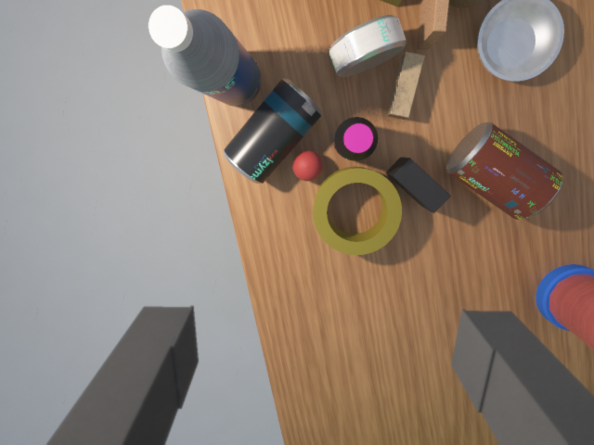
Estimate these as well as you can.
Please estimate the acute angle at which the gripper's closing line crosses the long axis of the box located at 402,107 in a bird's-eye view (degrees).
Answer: 79
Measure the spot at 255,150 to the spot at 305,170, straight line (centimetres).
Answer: 6.9
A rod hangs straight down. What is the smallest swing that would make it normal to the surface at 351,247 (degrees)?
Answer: 1
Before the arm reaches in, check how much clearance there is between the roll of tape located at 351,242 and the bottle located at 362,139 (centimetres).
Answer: 1.0
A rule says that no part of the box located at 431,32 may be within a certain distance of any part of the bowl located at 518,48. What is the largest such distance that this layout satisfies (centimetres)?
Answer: 5.1
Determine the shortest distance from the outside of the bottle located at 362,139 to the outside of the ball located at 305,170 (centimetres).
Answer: 2.2
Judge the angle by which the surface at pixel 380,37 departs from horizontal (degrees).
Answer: 12
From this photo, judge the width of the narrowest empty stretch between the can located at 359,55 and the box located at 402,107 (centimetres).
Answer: 0.6
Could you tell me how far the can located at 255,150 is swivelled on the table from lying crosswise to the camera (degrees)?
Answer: 48
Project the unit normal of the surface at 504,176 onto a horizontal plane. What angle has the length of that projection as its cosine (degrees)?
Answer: 74
